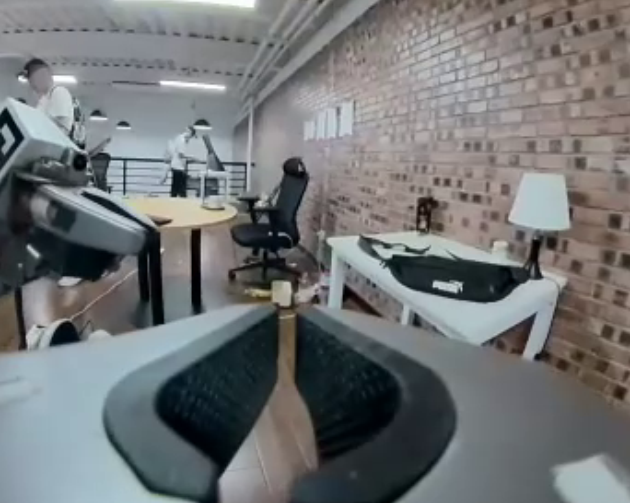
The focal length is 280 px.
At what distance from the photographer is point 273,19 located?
247.2 centimetres

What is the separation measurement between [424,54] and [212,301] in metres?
2.234

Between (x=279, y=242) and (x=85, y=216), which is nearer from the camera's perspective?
(x=85, y=216)

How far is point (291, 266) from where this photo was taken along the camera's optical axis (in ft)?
8.712

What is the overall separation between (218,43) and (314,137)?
8.086 feet

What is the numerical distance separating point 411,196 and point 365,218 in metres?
0.525

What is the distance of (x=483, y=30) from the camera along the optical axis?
0.923 metres

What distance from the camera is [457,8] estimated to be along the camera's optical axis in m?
0.990

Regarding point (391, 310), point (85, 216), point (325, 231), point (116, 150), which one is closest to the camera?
point (85, 216)

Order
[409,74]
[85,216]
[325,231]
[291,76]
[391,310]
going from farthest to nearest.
[291,76] → [325,231] → [391,310] → [409,74] → [85,216]

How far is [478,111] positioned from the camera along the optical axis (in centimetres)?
108.7

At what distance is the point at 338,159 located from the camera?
2.388 meters

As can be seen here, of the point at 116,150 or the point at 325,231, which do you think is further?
the point at 116,150

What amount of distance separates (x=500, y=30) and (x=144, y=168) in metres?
5.524

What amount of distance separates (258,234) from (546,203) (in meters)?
1.972

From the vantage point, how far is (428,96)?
4.389 feet

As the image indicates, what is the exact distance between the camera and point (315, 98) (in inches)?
105.60

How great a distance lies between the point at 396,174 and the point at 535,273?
1028mm

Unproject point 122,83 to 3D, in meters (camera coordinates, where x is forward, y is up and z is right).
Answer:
(3.693, 2.855, -3.512)

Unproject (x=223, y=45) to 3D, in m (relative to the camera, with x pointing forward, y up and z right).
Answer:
(3.331, 3.112, -1.391)

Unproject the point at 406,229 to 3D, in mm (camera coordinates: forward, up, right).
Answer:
(1685, 120, 555)

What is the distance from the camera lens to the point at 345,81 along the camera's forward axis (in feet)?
6.898

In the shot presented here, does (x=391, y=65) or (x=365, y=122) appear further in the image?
(x=365, y=122)
